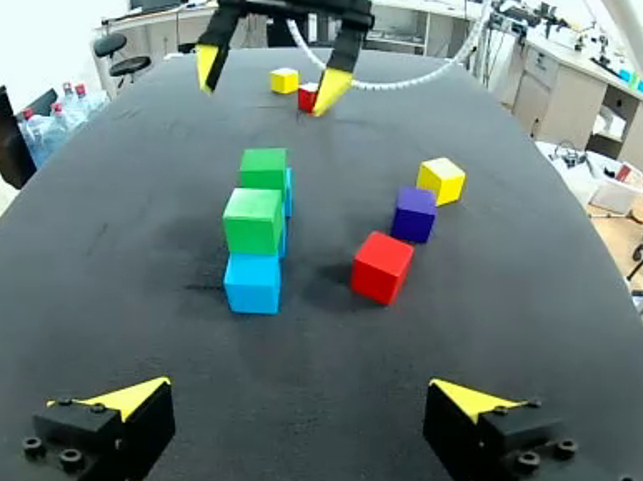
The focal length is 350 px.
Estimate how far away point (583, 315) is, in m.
0.209
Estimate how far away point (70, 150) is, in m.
0.399
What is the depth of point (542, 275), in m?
0.240
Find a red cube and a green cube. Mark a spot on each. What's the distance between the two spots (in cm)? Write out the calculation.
Red cube: at (383, 258), depth ≈ 21.4 cm
Green cube: at (254, 217), depth ≈ 19.7 cm
Difference across the image ≈ 8.2 cm
Depth difference = 21.4 - 19.7 = 1.7 cm
Distance = √(difference across the image² + depth difference²) = √(8.2² + 1.7²) = 8.4 cm
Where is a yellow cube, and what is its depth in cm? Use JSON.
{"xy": [442, 178], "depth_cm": 27.5}
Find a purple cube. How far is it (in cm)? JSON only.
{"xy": [417, 203], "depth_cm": 25.0}
